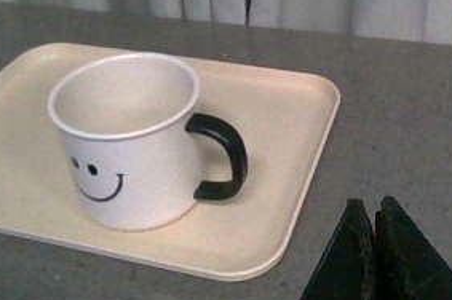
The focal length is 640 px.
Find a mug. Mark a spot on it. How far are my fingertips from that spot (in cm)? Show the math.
Where the fingertips would meet: pixel (371, 217), depth ≈ 10.0 cm
Mug: pixel (123, 115), depth ≈ 45.2 cm
Ahead = object depth − fingertip depth = 45.2 − 10.0 = 35.2 cm
Right of the fingertips ≈ -14.9 cm
Down from the fingertips ≈ 0.7 cm
Straight-line distance = √(ahead² + right² + down²) = √(35.2² + (-14.9)² + 0.7²) = 38.2 cm
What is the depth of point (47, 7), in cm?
73.3
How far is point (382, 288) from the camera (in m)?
0.084
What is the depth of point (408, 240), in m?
0.087
